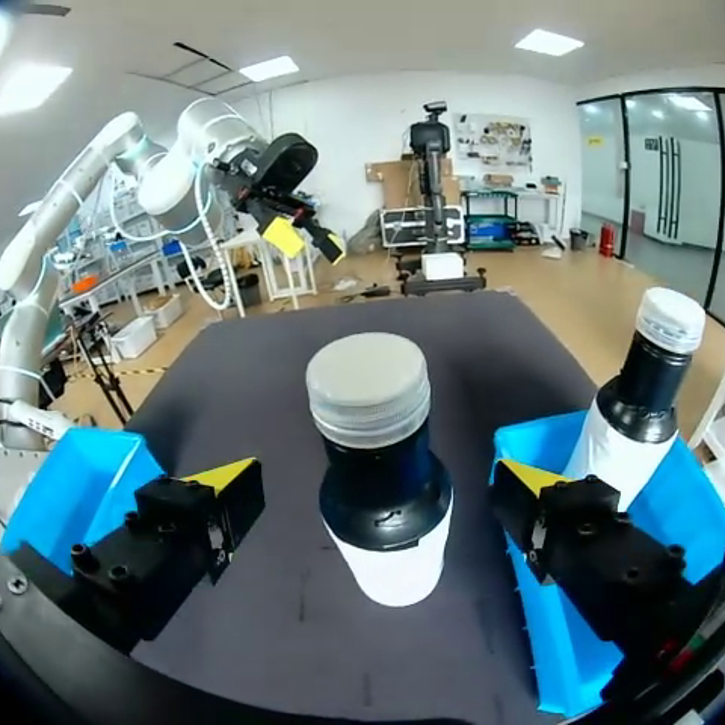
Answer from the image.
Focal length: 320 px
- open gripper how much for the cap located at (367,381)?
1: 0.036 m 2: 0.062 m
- 1
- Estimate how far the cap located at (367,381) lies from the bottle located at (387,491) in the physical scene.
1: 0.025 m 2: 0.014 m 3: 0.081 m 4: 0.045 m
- 4
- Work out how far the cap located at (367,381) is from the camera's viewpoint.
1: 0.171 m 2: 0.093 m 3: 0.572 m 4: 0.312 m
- 2
